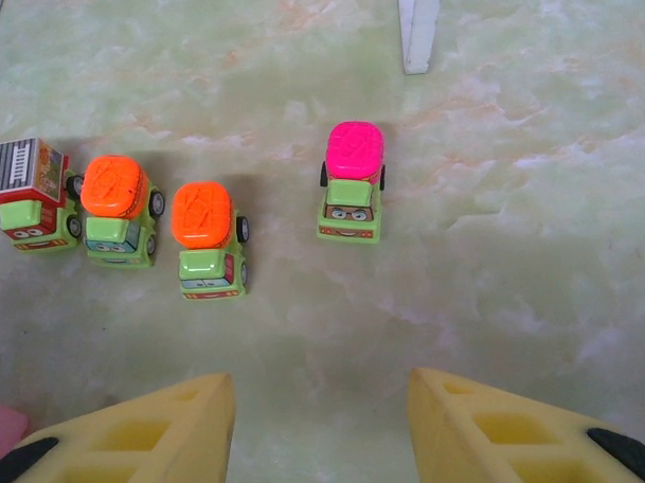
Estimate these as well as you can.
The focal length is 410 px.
Still short of the orange-topped car at pixel (208, 224) after the jaws advance 4.5 centimeters straight ahead?
Yes
What translation, sideways and vertical only, points the jaws at the orange-topped car at pixel (208, 224), in cm? Leave out the unit. Count right and up as positive.
-4.6, 0.1
